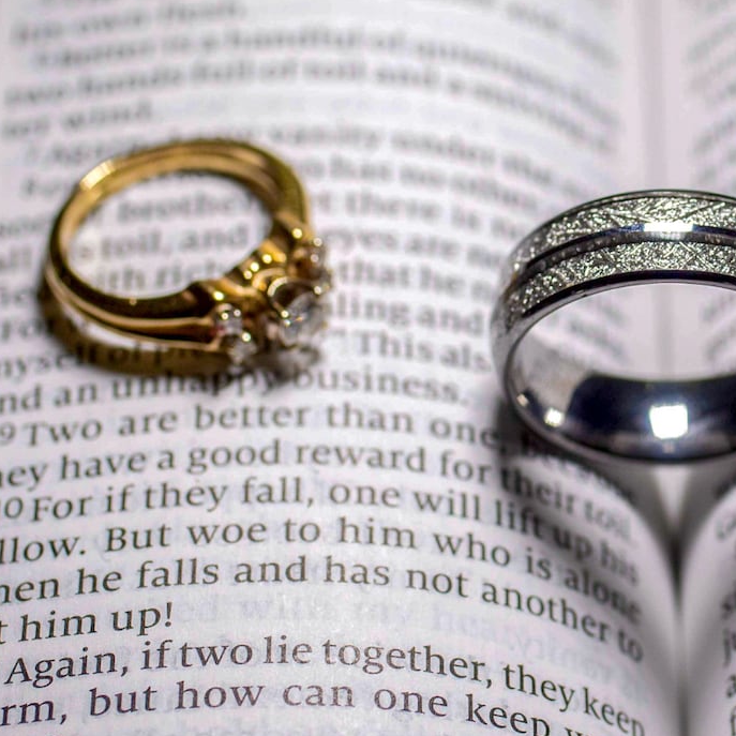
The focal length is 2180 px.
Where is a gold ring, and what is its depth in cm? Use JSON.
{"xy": [206, 303], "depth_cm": 14.9}
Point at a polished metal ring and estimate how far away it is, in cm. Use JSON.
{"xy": [664, 257], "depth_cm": 14.5}
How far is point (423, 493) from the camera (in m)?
0.147
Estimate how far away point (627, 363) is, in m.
0.161
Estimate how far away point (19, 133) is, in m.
0.163
